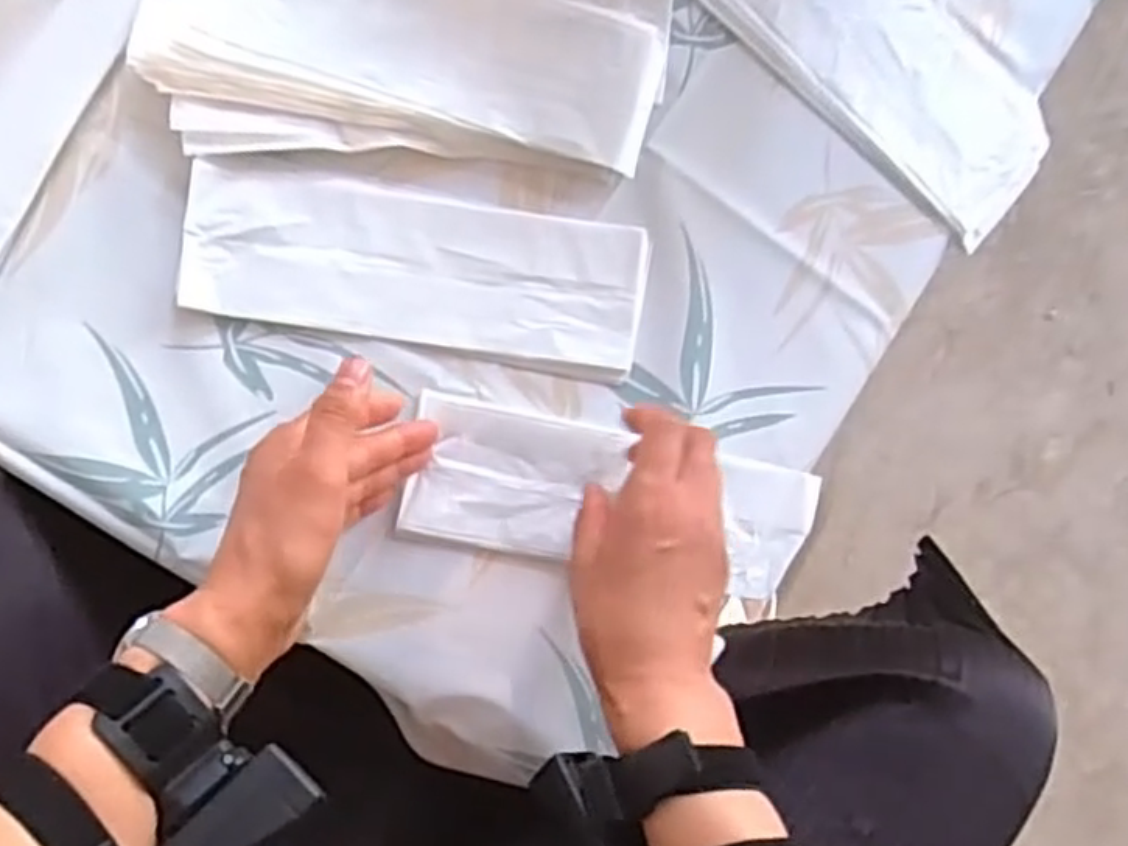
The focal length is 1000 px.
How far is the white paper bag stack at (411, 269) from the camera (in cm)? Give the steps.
Opposite edges: (182, 224), (644, 299)
Real span ≈ 26.2 cm
Span in the image = √((644 − 182)² + (299 − 224)²) = 468 px
Distance = focal length × real span / span in the image = 1000 × 26.2 / 468 = 56.0 cm
